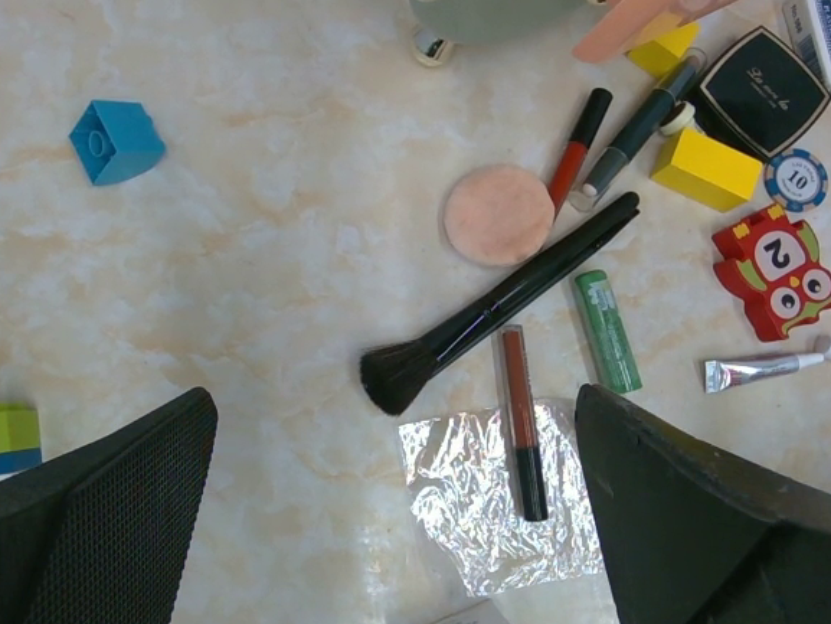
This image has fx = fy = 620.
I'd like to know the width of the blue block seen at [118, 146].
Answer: 0.043 metres
